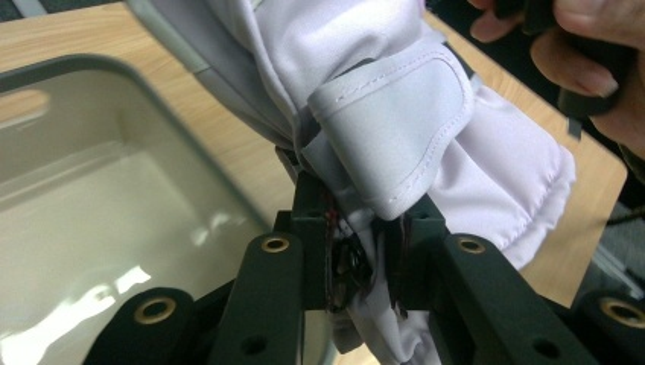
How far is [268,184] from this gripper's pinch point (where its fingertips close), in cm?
21.6

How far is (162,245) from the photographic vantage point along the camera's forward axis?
0.261 metres

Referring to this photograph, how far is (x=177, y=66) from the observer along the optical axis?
37.2cm

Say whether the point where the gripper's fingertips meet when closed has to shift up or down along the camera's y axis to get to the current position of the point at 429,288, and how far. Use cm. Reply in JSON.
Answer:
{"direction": "down", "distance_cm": 1.7}

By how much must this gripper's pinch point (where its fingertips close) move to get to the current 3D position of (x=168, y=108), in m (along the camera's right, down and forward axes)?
(-0.118, -0.059, 0.117)

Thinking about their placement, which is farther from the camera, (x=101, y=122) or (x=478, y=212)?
(x=101, y=122)

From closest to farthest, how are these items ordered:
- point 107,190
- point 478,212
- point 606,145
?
point 478,212 < point 107,190 < point 606,145

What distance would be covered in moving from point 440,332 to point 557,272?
1.222ft

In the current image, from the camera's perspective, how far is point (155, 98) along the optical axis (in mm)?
234

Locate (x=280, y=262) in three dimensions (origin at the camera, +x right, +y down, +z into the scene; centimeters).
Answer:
(-0.8, 1.6, 6.6)

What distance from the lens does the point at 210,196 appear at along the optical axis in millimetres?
238

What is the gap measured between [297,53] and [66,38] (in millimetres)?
400

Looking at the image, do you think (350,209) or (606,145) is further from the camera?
(606,145)

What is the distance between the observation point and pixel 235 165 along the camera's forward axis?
1.057 ft

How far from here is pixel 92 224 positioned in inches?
10.06

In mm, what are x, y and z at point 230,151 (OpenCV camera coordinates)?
(-92, -32, 329)

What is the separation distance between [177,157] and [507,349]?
9.81 inches

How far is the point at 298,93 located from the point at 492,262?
59 millimetres

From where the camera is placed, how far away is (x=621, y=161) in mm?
513

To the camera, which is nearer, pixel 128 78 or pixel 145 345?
pixel 145 345

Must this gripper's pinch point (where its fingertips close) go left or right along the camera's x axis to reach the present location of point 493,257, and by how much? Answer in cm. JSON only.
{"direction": "right", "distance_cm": 2.5}

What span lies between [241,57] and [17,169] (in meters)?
0.271

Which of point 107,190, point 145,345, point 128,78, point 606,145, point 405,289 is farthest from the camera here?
point 606,145

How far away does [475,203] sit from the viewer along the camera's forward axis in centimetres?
11.8

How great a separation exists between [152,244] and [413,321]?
23.2cm

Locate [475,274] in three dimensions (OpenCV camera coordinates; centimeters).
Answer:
(2.9, 1.7, 6.2)

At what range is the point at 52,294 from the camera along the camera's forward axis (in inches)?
8.83
